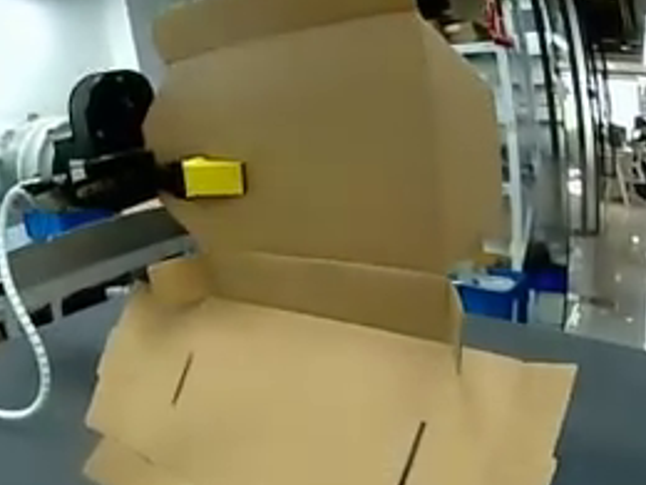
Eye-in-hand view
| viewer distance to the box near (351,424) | 12 inches. |
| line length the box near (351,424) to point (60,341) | 22 inches. |
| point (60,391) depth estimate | 21 inches. |
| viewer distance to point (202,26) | 13 inches. |
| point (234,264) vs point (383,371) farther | Point (234,264). |
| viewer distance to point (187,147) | 14 inches. |
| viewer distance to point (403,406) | 11 inches. |
